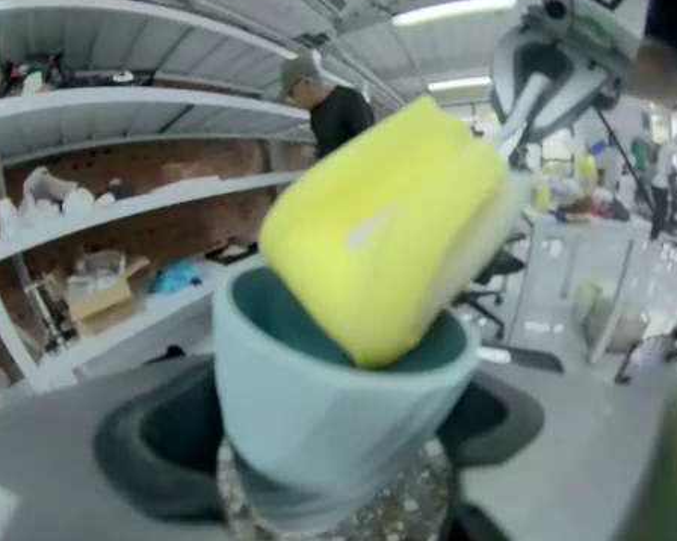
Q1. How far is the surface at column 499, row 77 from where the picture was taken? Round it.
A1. 4 inches, roughly.

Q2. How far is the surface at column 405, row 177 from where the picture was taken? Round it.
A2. 2 inches, roughly.

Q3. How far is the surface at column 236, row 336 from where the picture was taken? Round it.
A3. 2 inches, roughly.

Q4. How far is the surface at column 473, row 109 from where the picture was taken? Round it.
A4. 162 inches, roughly.

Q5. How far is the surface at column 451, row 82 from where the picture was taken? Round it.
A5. 121 inches, roughly.

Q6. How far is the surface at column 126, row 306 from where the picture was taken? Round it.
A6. 24 inches, roughly.

